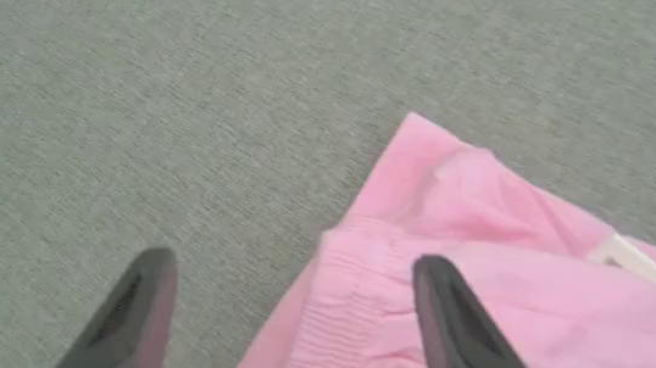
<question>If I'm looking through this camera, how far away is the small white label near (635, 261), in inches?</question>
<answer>7.4 inches.</answer>
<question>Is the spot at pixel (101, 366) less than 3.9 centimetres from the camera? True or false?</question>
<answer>False.</answer>
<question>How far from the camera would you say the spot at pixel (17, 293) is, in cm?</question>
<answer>22.2 centimetres.</answer>
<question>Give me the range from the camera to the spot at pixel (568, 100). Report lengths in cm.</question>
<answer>22.6 centimetres.</answer>
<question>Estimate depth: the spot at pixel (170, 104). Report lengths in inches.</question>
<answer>9.6 inches.</answer>
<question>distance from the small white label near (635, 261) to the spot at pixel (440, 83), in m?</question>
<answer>0.091 metres.</answer>
